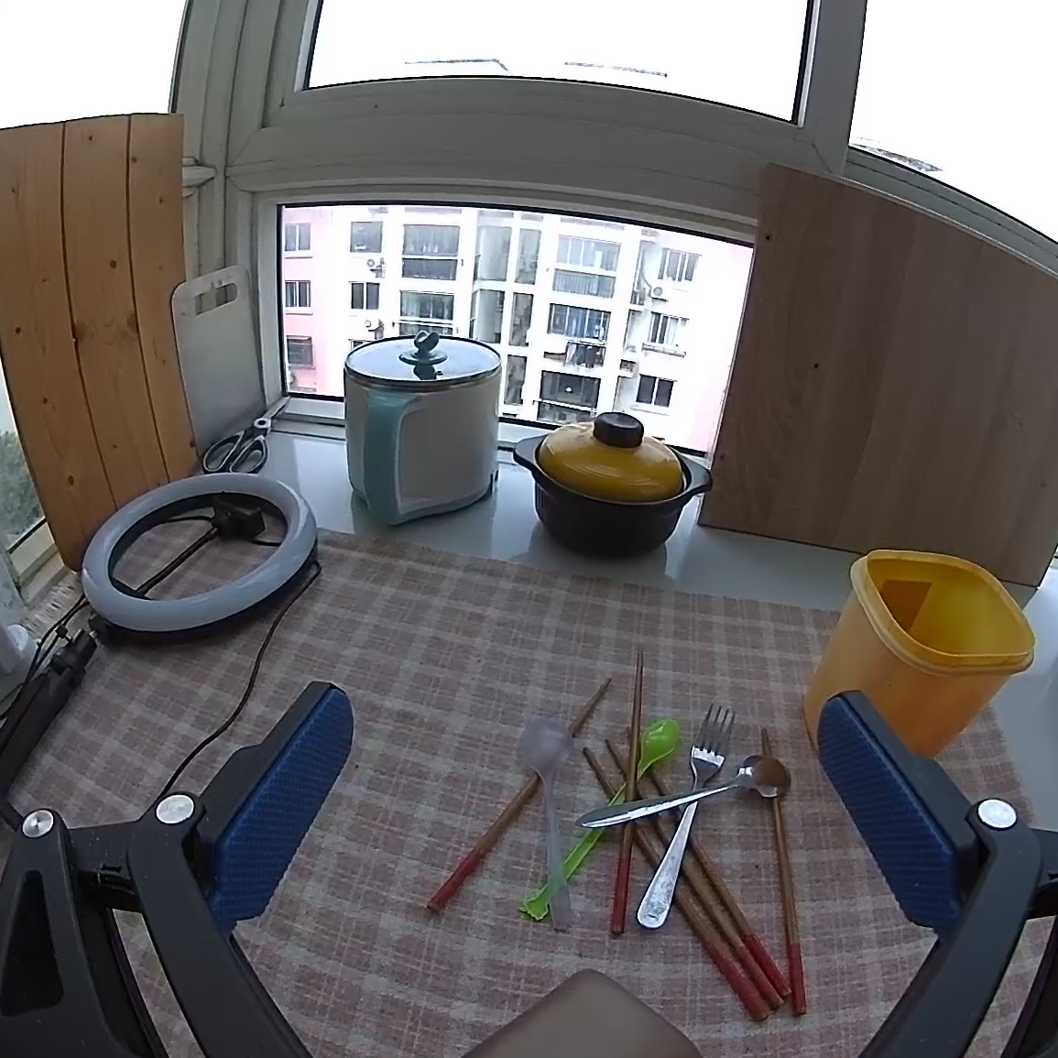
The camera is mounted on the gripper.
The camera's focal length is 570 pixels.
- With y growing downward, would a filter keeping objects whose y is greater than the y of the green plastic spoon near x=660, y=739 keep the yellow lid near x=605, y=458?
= no
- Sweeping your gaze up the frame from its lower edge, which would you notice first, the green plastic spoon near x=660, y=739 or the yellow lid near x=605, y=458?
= the green plastic spoon
